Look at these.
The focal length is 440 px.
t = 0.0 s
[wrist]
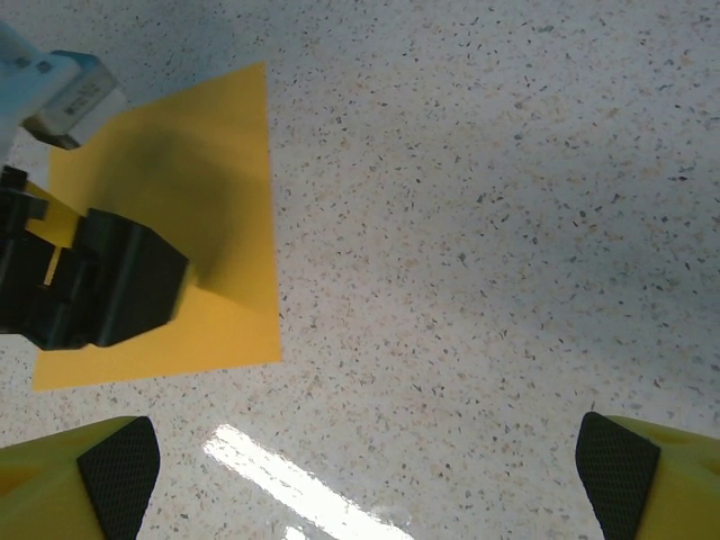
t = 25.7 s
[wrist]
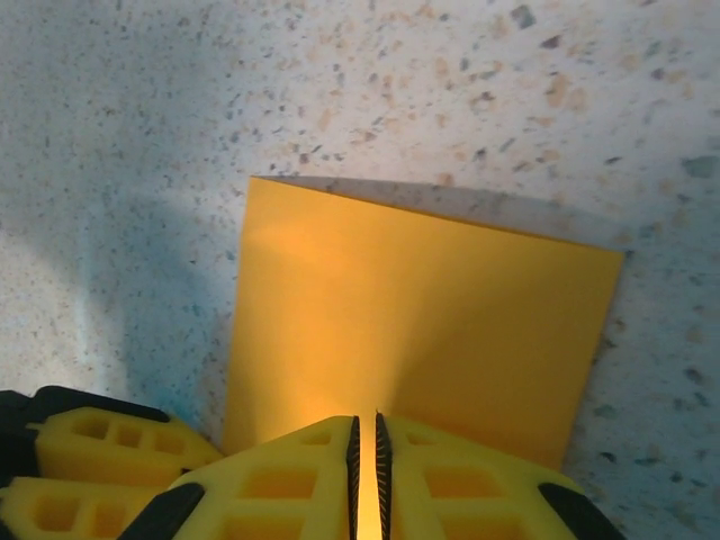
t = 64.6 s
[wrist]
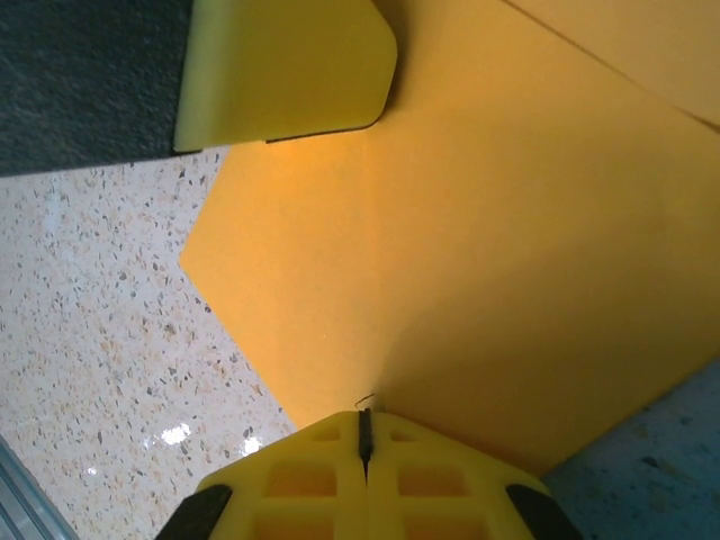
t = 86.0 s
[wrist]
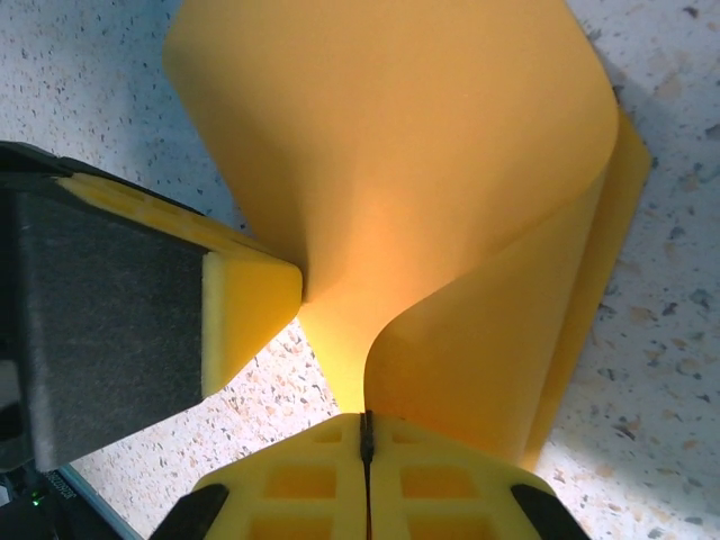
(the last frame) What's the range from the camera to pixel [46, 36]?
about 19 cm
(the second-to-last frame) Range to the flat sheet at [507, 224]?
about 7 cm
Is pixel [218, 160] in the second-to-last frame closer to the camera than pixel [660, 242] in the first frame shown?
yes
